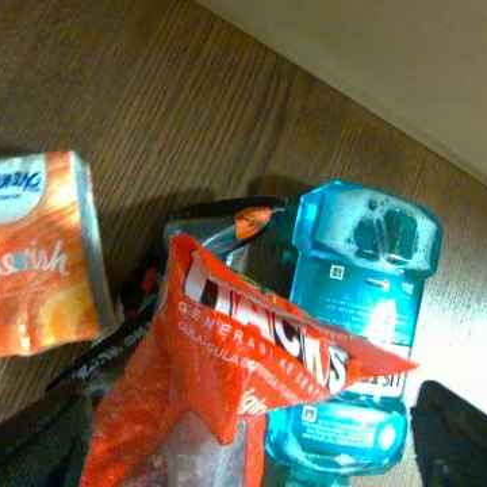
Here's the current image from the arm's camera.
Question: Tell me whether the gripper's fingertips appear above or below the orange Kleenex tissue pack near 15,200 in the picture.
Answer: below

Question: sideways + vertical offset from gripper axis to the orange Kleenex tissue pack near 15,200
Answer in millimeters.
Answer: 83 to the left, then 20 up

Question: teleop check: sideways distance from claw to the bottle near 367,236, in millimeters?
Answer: 54 to the right

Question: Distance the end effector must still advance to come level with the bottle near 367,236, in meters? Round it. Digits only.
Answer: 0.12

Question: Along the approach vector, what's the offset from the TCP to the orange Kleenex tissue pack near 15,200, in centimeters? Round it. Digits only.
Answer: 7

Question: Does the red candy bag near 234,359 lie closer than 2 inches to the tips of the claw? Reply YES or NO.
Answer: YES

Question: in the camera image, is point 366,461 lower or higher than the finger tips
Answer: lower

